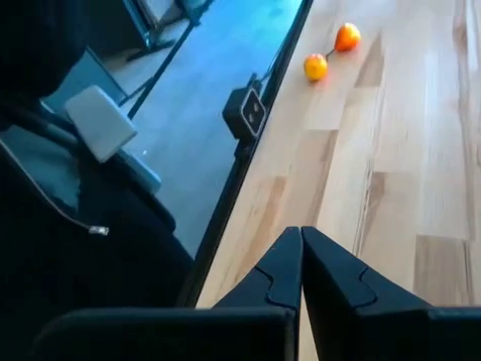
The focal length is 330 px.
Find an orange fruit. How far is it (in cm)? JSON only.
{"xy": [349, 35], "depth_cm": 43.4}
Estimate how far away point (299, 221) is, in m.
0.32
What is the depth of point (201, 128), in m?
1.76
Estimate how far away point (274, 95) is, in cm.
44.2
